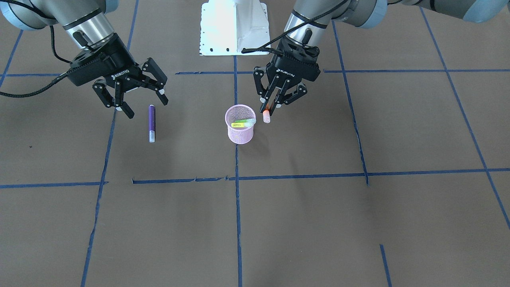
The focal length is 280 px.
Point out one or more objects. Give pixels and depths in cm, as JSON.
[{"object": "purple highlighter pen", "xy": [152, 118], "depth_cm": 89.6}]
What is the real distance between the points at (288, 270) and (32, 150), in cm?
84.3
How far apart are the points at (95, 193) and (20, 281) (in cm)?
26.3
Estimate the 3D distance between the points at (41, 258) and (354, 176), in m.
0.903
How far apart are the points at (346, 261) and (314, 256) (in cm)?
8.8
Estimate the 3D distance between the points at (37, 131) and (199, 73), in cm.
54.6
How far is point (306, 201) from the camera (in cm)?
81.4
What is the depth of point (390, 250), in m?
0.767
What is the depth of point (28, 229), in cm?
75.2
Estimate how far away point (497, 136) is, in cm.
93.3
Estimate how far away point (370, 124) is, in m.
0.929
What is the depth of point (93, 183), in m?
0.813
